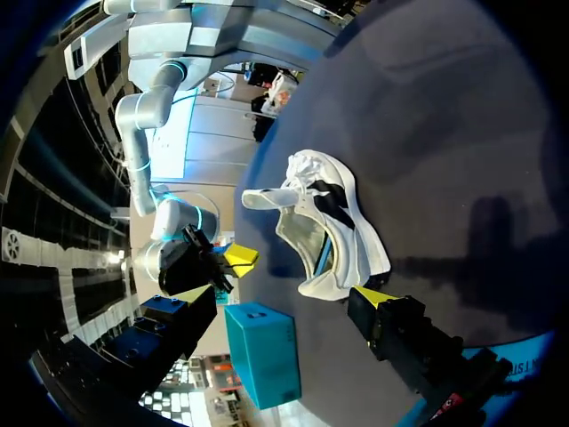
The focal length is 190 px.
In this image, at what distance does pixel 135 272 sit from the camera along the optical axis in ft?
5.748

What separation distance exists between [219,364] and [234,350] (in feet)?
12.000

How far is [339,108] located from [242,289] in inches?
37.34

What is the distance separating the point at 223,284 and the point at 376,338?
274mm

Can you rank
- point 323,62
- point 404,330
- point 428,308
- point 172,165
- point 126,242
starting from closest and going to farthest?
point 404,330, point 428,308, point 323,62, point 172,165, point 126,242

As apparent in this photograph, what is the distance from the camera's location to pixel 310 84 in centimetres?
40.5

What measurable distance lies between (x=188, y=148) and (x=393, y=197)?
2568 millimetres

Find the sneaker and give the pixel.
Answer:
[324,223]

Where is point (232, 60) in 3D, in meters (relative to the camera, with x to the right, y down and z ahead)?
(-0.211, -0.662, 0.559)

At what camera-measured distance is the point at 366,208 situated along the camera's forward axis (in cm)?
27.1

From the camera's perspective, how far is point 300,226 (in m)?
0.282

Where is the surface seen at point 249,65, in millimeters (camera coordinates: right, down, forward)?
(-492, -2239, 2055)

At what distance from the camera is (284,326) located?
0.442 m

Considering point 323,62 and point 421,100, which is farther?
point 323,62

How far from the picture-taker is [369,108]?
25.1 centimetres

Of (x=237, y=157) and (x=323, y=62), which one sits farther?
(x=237, y=157)

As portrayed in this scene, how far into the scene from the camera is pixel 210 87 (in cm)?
249.9

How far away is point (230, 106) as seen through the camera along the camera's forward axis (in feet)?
8.541
